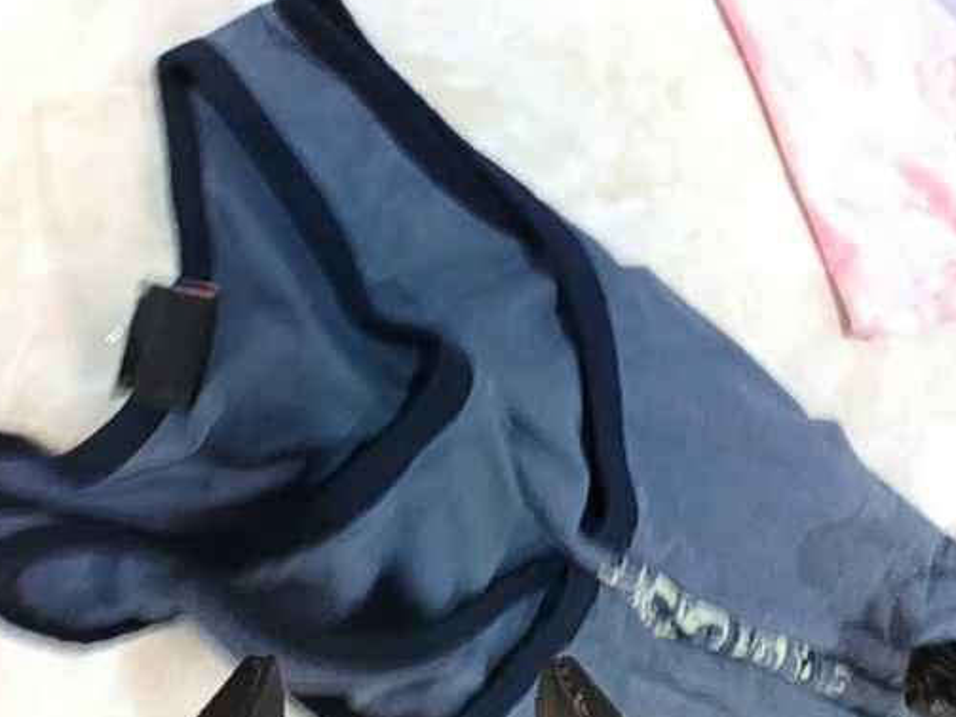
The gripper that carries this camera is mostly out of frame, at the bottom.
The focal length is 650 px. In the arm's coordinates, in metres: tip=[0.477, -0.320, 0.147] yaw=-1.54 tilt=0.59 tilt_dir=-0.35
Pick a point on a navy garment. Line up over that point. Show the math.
Navy garment: at (460, 426)
Where the gripper would land: (320, 549)
Error right in the picture ≈ 0.049 m
Error up in the picture ≈ 0.043 m
Picture right, in the arm's axes = (cos(yaw), sin(yaw)) = (cos(-1.54), sin(-1.54)) = (0.031, -1.000)
Picture up, in the arm's axes = (-sin(yaw), cos(yaw)) = (1.000, 0.031)
Move = error right · picture right + error up · picture up = 0.049 · (0.031, -1.000) + 0.043 · (1.000, 0.031) = (0.045, -0.048) m
Goal = tip + move = (0.477, -0.320) + (0.045, -0.048) = (0.522, -0.368) m
Length of the move = √(0.045² + (-0.048)²) = 0.066 m
Lined up already (within 0.02 m)? 0.066 ≥ 0.02, so no
